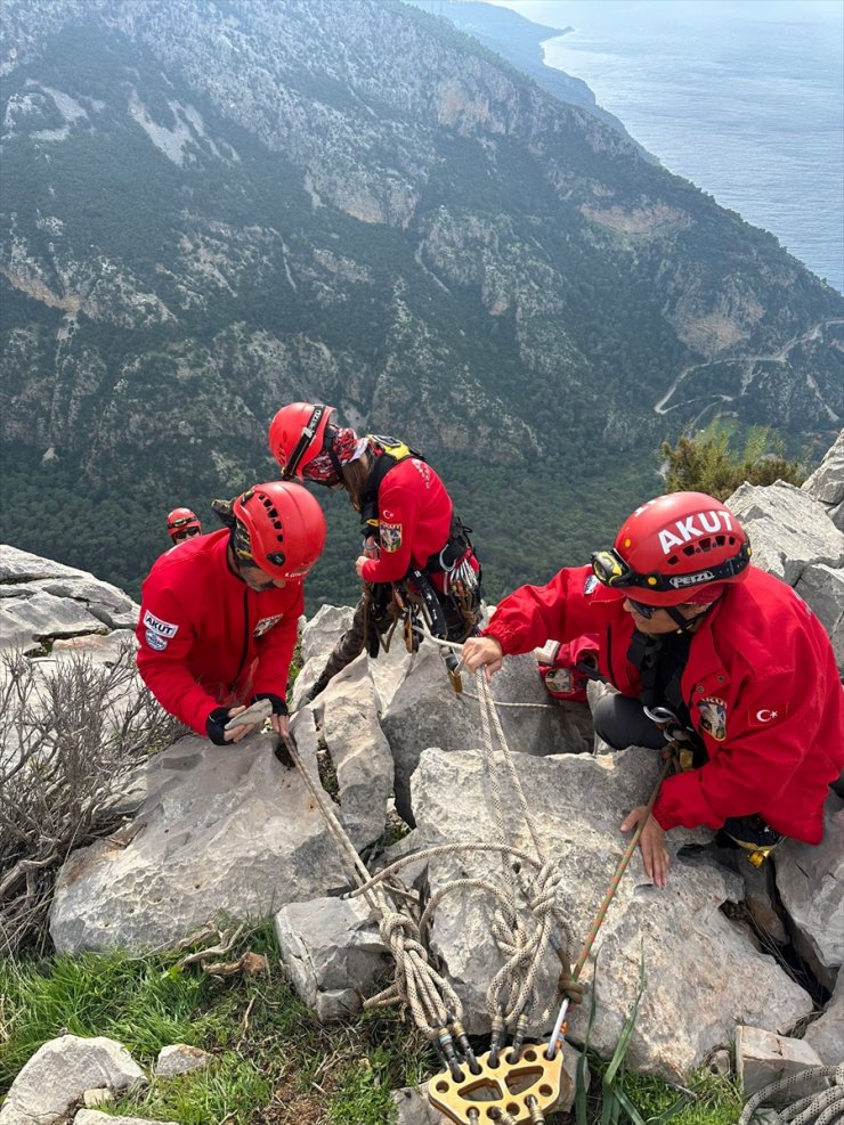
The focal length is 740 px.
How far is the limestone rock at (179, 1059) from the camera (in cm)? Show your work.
Endpoints: (154, 1067), (211, 1056)
True size ~ 21.2 cm
Apparent size = sqrt((211 - 154)**2 + (1067 - 1056)**2) = 58 px
Distance from the camera = focal length * true size / apparent size = 740 * 21.2 / 58 = 270.5 cm
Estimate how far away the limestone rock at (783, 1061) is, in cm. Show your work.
Endpoints: (735, 1061), (821, 1062)
True size ~ 30.5 cm
Apparent size = sqrt((821 - 735)**2 + (1062 - 1061)**2) = 86 px
Distance from the camera = focal length * true size / apparent size = 740 * 30.5 / 86 = 262.4 cm
